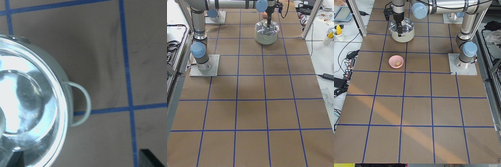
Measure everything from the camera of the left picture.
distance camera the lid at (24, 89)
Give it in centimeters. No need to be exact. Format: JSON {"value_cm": 37}
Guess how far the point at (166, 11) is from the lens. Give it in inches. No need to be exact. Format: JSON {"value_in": 16}
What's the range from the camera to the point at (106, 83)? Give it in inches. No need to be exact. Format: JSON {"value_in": 16}
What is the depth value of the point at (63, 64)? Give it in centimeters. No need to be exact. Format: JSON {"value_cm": 41}
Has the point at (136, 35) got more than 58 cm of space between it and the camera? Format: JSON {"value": false}
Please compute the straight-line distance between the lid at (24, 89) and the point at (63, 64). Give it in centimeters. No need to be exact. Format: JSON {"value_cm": 10}
